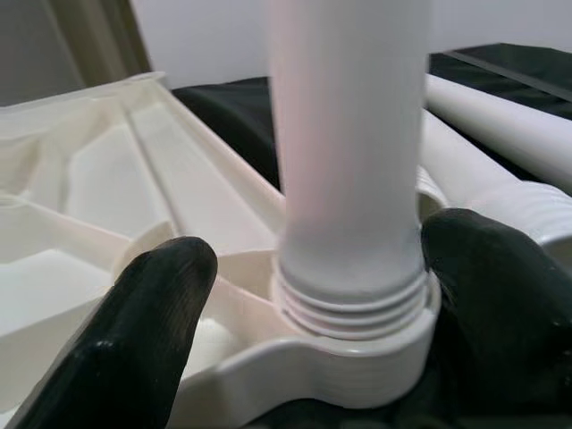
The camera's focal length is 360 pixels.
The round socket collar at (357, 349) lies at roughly 90 millimeters from the camera.
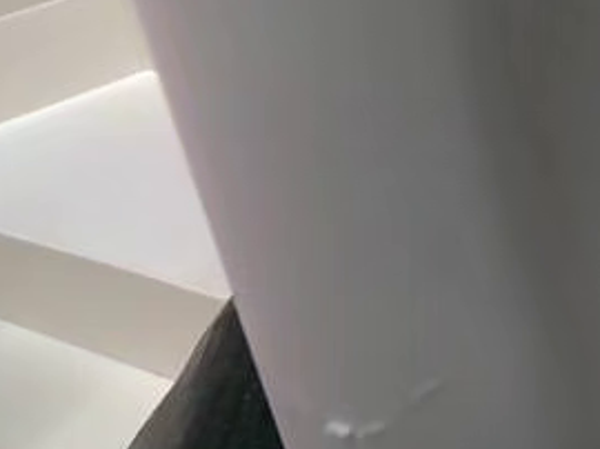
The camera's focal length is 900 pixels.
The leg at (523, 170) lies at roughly 50 millimeters from the camera.
